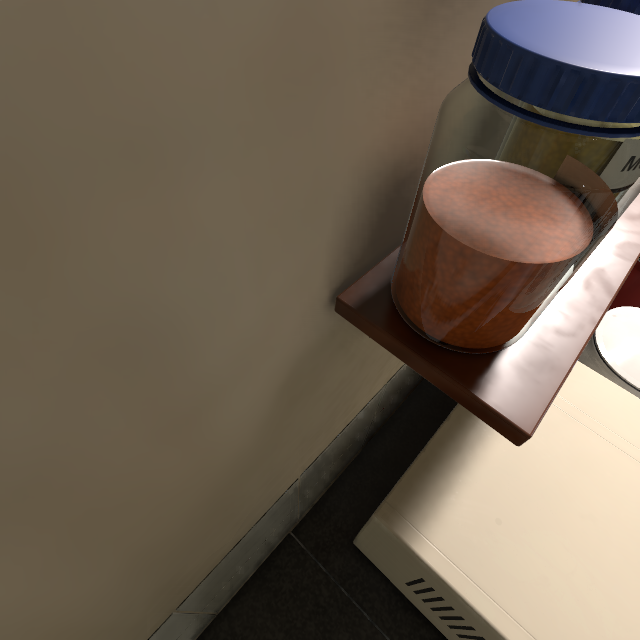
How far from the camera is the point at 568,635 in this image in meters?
0.470

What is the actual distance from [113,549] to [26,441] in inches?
5.56

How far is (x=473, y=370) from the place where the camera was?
0.756 feet

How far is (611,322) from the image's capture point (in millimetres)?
862

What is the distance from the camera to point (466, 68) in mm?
223

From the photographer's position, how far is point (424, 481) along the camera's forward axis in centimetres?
56.9

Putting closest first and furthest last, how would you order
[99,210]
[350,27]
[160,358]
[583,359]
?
1. [99,210]
2. [350,27]
3. [160,358]
4. [583,359]

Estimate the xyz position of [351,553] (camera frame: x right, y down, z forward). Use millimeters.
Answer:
(60, 444, 744)

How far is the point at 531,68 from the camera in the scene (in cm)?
13.0

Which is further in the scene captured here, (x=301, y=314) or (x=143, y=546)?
(x=143, y=546)

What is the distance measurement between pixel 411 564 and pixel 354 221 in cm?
52.8

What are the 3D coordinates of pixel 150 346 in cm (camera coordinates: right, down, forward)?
(-6.8, 1.1, 15.8)

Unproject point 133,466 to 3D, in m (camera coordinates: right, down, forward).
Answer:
(-0.096, 0.075, 0.201)

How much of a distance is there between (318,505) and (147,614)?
0.460 m

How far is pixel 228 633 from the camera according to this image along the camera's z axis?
0.664 meters

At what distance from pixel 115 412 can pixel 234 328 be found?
0.210ft

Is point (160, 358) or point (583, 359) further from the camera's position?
point (583, 359)

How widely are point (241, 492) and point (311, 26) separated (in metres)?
0.365

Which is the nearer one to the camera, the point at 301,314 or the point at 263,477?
the point at 301,314

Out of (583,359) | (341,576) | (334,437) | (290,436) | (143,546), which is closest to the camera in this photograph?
(143,546)

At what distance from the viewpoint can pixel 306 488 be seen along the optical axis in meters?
0.626

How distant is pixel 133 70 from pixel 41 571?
228 mm

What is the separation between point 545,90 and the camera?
5.15 inches
